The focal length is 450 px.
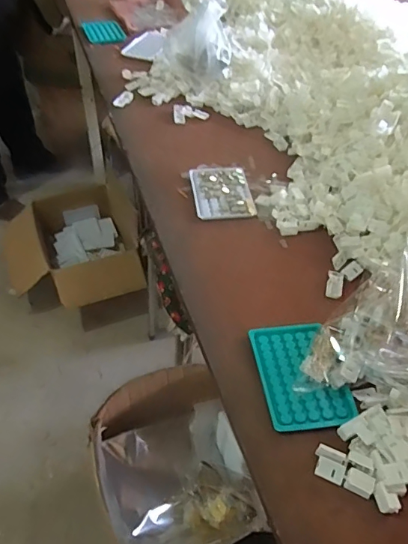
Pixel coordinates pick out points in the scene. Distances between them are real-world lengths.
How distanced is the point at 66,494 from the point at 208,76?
1.05 meters

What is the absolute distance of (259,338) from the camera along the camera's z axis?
0.54m

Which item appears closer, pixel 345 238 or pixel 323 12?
pixel 345 238

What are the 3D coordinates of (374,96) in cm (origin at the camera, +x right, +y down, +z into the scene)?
(30.7, -31.5, 81.7)

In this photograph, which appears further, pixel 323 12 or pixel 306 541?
pixel 323 12

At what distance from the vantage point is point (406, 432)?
0.44 m

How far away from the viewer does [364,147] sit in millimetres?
741

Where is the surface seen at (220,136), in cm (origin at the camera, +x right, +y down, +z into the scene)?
(3.3, -26.9, 89.9)

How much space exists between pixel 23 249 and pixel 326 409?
1409 millimetres

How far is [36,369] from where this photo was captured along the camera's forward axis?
132.2cm

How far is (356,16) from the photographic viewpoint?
41.68 inches

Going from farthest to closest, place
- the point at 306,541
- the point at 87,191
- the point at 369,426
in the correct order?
the point at 87,191 → the point at 369,426 → the point at 306,541

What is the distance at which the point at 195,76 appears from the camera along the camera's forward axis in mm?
1005

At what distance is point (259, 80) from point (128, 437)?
83.0 cm

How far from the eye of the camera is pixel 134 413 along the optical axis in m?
0.98

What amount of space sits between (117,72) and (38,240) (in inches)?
30.60

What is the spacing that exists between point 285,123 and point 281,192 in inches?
9.66

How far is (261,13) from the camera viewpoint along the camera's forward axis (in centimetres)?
111.3

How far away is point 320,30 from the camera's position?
107.2 cm

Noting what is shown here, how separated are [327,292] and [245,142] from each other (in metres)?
0.41

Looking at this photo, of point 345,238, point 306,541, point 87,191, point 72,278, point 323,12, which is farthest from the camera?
point 87,191

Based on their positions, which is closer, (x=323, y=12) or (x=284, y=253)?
(x=284, y=253)

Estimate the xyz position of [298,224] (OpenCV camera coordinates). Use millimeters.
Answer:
(145, -73, 692)
